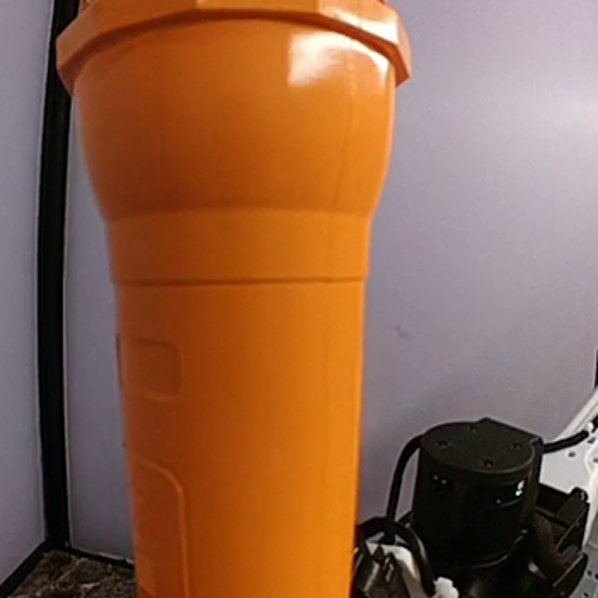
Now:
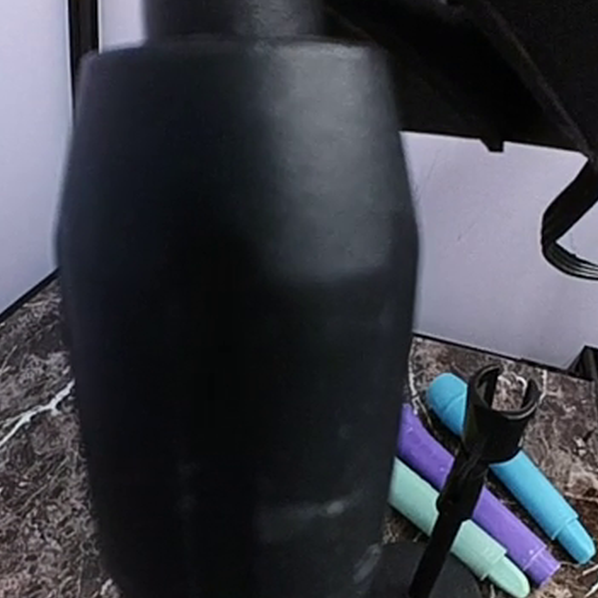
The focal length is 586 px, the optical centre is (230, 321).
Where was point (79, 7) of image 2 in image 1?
[47, 327]
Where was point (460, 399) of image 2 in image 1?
out of view
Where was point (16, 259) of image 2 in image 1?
out of view
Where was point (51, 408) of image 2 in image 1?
out of view
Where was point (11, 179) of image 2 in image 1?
out of view
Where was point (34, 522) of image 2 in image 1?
out of view
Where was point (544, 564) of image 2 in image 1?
out of view
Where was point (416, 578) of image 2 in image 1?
out of view
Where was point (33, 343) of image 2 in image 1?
out of view
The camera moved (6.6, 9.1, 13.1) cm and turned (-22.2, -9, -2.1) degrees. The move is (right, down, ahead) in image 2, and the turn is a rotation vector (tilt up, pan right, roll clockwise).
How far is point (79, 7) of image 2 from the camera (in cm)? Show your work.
In image 1: (47, 327)
Lens distortion: too large to triangulate
Depth by eye ≈ 67.9 cm
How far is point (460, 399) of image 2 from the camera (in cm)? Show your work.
In image 1: out of view, so can't triangulate
Depth by eye ≈ 53.2 cm
